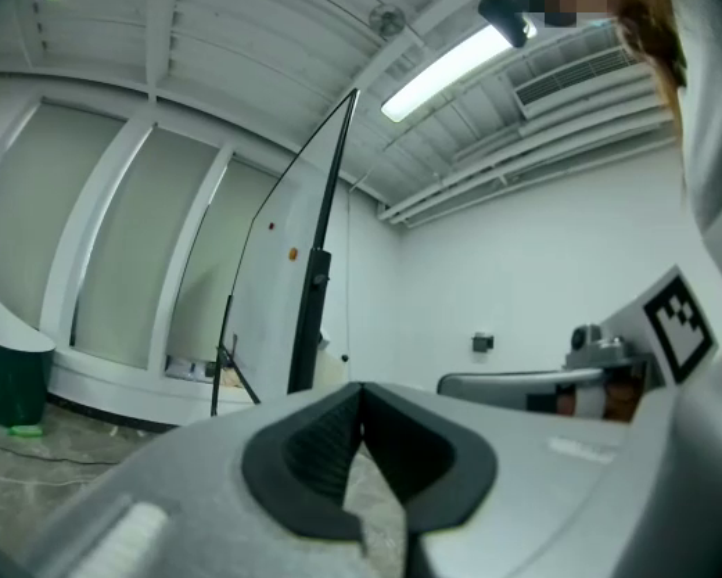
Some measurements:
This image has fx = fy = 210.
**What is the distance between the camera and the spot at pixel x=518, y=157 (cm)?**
Around 131.9 cm.

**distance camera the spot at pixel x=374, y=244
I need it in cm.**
Around 228.5 cm.

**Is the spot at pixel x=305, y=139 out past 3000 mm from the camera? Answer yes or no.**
No.

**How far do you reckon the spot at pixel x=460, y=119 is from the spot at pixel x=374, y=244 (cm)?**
Around 145.8 cm.

